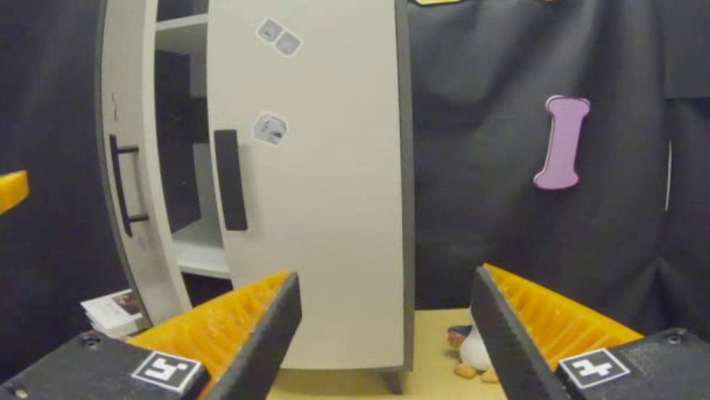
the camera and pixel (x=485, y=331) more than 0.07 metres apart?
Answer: Yes.
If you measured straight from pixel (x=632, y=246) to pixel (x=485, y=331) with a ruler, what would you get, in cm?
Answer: 111.6 centimetres.
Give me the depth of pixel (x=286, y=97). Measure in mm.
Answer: 425 millimetres.
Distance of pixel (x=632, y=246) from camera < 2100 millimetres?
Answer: Yes.
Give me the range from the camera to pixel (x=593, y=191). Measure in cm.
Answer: 89.0 centimetres.
